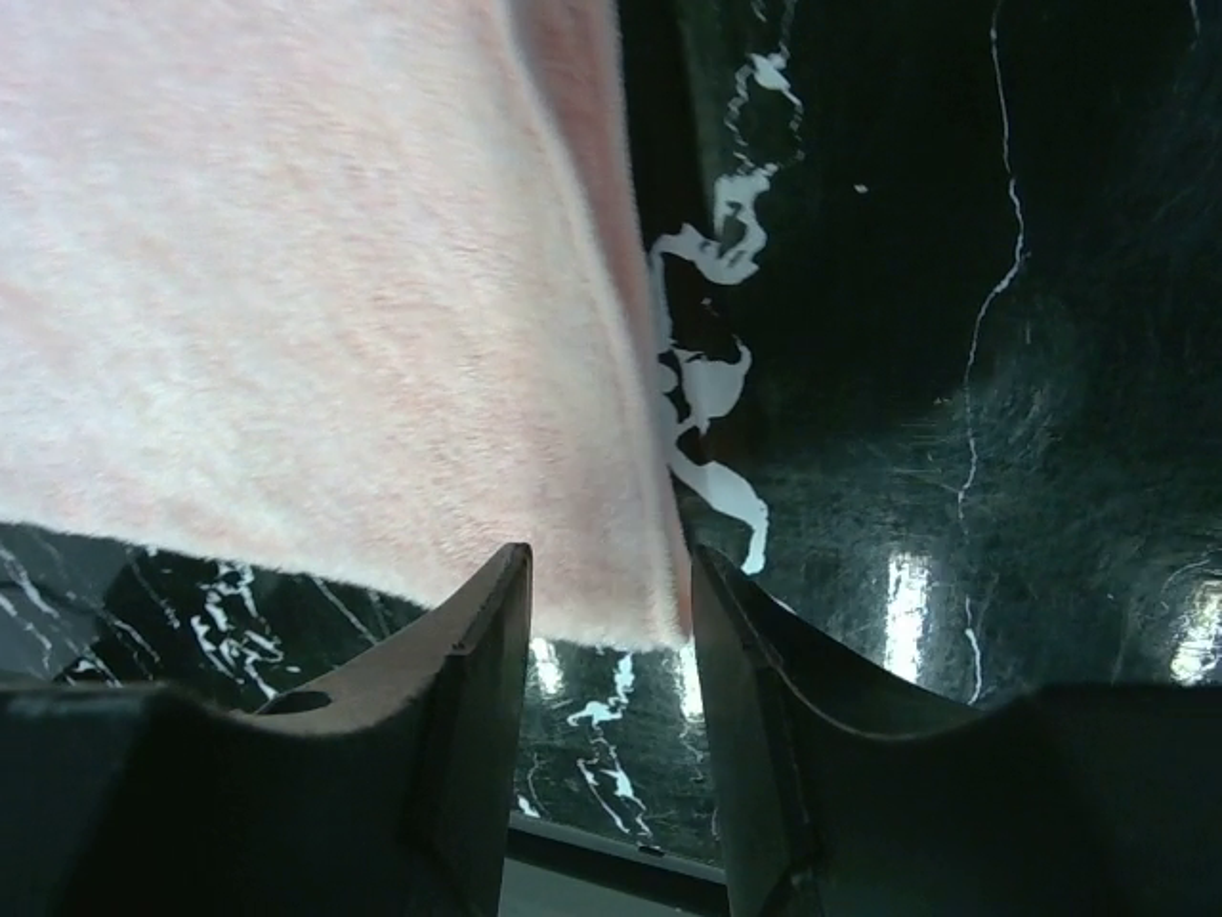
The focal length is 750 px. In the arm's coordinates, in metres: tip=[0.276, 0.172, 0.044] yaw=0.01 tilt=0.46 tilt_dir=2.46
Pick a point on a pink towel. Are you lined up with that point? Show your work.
Pink towel: at (329, 323)
Going straight down, the gripper lands at: (640, 512)
Offset right in the image ≈ -0.072 m
Offset up in the image ≈ 0.035 m
Image right, in the arm's axes = (cos(yaw), sin(yaw)) = (cos(0.01), sin(0.01)) = (1.000, 0.010)
Image up, in the arm's axes = (-sin(yaw), cos(yaw)) = (-0.010, 1.000)
Move = offset right × image right + offset up × image up = -0.072 × (1.000, 0.010) + 0.035 × (-0.010, 1.000) = (-0.072, 0.034) m
Goal = tip + move = (0.276, 0.172) + (-0.072, 0.034) = (0.204, 0.206) m
Distance to move = √((-0.072)² + 0.034²) = 0.080 m
Lined up (within 0.02 m)? 0.080 ≥ 0.02, so no
